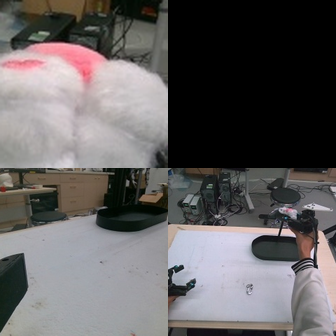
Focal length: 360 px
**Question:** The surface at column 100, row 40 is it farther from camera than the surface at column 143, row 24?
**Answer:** no

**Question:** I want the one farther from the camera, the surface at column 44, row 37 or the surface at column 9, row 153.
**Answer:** the surface at column 44, row 37

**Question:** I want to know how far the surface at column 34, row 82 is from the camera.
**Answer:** 8.2 cm

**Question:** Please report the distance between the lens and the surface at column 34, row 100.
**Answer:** 8.0 cm

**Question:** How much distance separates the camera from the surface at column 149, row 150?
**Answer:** 8.7 cm

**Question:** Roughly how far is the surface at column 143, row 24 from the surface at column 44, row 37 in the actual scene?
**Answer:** 137.7 cm

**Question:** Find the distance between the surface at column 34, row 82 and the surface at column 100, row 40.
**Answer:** 164.5 cm

